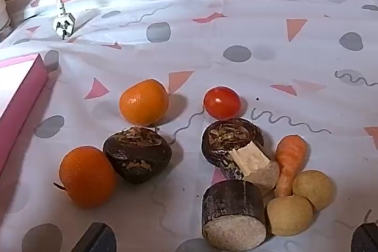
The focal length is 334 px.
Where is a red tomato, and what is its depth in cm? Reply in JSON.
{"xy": [223, 101], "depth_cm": 26.9}
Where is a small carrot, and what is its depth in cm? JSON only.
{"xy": [289, 163], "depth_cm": 22.3}
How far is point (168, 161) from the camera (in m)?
0.23
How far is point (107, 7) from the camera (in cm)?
48.4
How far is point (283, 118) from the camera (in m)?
0.28
